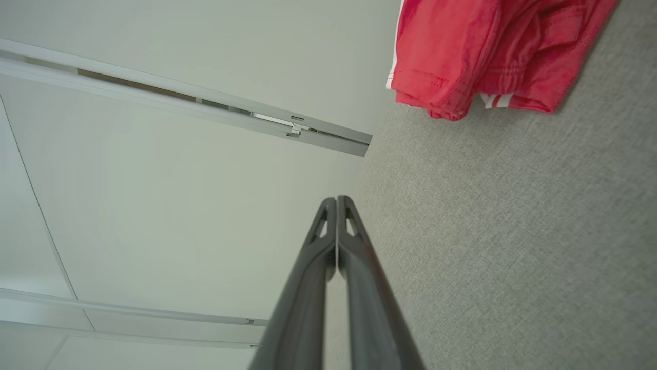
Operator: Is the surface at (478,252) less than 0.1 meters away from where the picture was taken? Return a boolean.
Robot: False
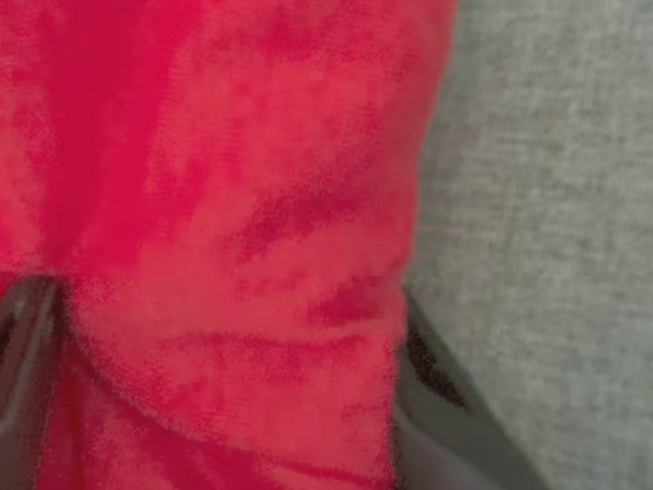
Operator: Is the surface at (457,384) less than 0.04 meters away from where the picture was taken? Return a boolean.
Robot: False
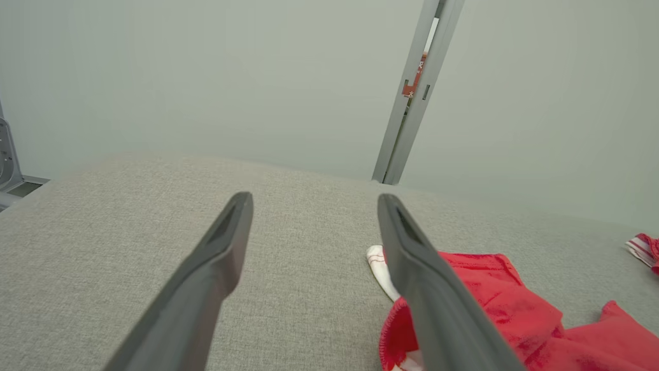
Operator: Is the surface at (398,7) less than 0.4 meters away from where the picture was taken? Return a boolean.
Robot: False
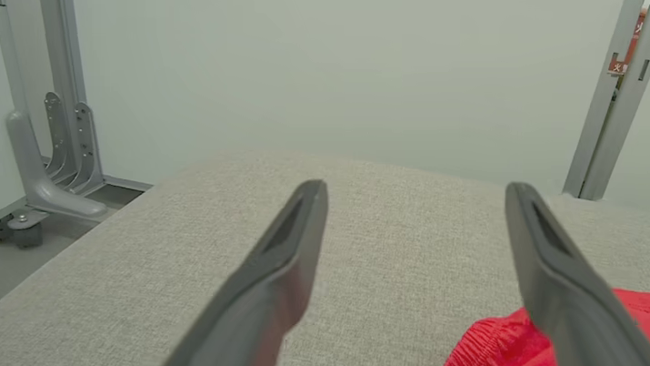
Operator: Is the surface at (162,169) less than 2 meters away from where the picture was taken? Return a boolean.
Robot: True
